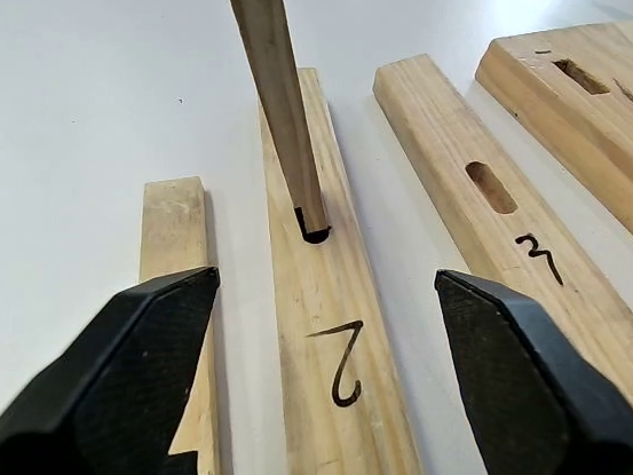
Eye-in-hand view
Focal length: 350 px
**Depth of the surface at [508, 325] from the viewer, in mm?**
62mm

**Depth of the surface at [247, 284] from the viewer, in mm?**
145mm

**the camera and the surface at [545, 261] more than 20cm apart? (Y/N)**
N

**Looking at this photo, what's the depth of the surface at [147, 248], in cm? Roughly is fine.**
14cm

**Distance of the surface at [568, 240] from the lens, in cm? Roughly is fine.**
13cm

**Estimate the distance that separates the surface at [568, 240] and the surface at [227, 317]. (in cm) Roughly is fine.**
14cm

